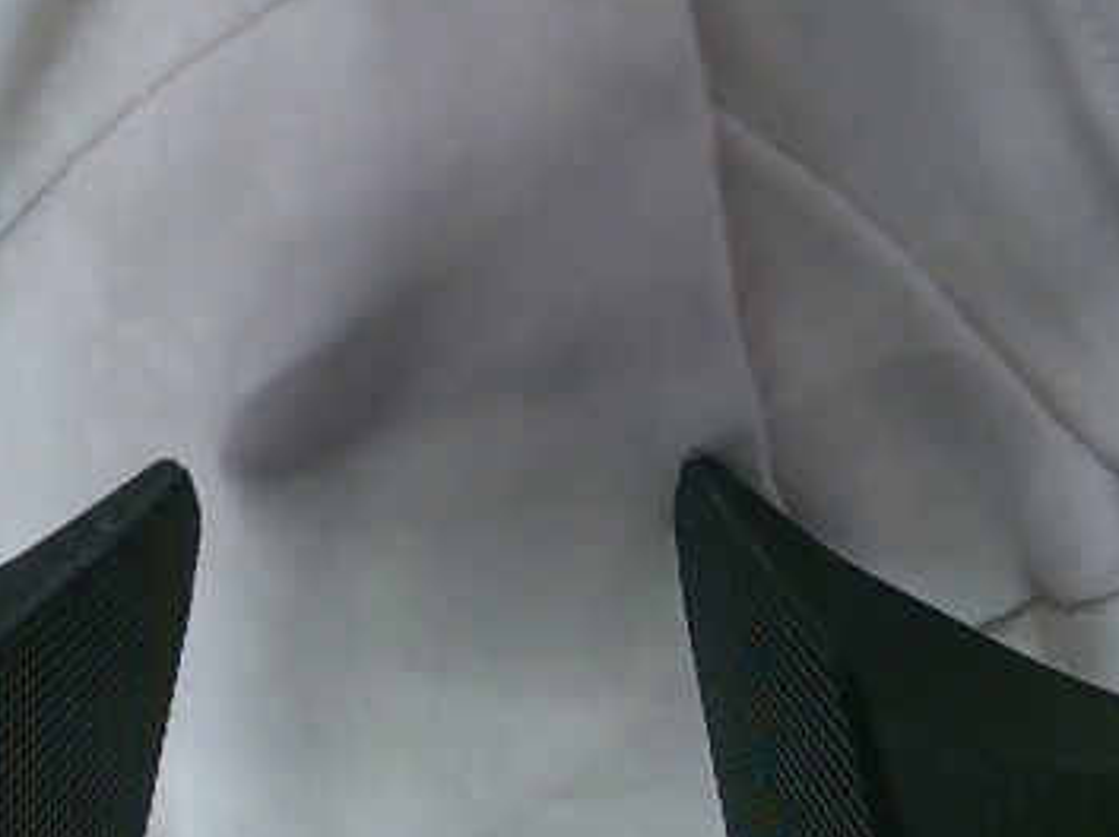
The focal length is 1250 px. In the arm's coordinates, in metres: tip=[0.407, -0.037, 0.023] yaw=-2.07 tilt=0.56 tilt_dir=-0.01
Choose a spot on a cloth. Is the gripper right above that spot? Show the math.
Cloth: pixel (420, 45)
Where the gripper would land: (454, 452)
Error right in the picture ~ -0.003 m
Error up in the picture ~ 0.051 m
Picture right, in the arm's axes = (cos(yaw), sin(yaw)) = (cos(-2.07), sin(-2.07)) = (-0.479, -0.878)
Picture up, in the arm's axes = (-sin(yaw), cos(yaw)) = (0.878, -0.479)
Move = error right * picture right + error up * picture up = -0.003 * (-0.479, -0.878) + 0.051 * (0.878, -0.479) = (0.046, -0.022) m
Target = tip + move = (0.407, -0.037) + (0.046, -0.022) = (0.453, -0.059) m
Distance to move = sqrt(0.046**2 + (-0.022)**2) = 0.051 m
Lined up (within 0.02 m)? 0.051 >= 0.02, so no
